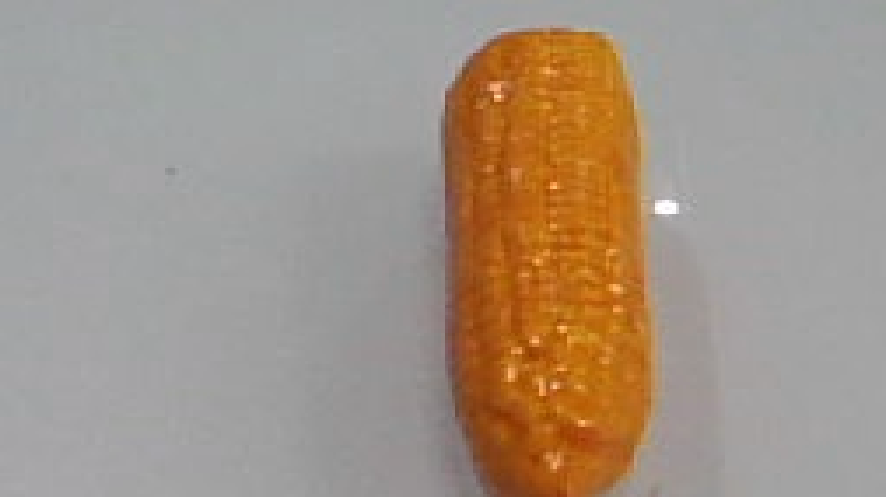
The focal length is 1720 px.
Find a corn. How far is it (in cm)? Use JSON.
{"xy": [541, 120], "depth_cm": 35.7}
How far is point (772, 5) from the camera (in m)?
0.470
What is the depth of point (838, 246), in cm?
38.2
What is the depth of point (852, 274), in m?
0.374
